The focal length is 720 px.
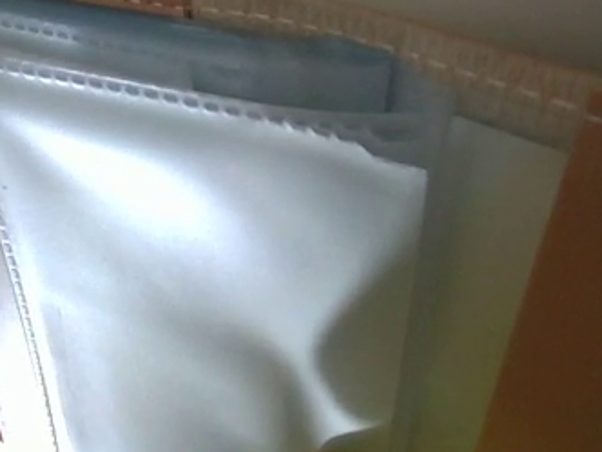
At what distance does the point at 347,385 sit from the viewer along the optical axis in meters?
0.083

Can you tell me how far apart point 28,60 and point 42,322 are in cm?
4.4

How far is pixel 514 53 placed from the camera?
0.065 meters

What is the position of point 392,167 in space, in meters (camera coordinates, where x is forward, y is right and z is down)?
(0.068, 0.008, -0.005)

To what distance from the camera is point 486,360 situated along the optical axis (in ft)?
0.246

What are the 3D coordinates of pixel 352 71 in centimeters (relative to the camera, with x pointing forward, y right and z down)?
(6.8, 0.5, -1.4)

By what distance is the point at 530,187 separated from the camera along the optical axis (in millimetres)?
65

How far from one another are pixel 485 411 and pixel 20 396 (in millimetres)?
91

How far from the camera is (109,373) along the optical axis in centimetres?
10.5

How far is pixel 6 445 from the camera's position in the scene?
15.7 cm

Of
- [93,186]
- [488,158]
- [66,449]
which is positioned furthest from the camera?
[66,449]

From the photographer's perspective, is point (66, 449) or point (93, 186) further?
point (66, 449)

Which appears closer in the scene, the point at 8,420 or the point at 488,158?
the point at 488,158

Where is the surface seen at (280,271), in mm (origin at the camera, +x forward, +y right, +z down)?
(79, -2, 5)

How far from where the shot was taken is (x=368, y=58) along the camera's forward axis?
0.225 feet

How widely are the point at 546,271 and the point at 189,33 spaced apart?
4.3 cm

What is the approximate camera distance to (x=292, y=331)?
0.082 metres

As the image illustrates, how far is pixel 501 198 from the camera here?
0.067m

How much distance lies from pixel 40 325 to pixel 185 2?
5.9cm

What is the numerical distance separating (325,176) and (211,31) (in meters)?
0.020

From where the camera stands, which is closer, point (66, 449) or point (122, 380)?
point (122, 380)

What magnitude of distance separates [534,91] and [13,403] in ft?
0.376

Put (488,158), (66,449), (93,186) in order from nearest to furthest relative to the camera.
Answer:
(488,158) → (93,186) → (66,449)
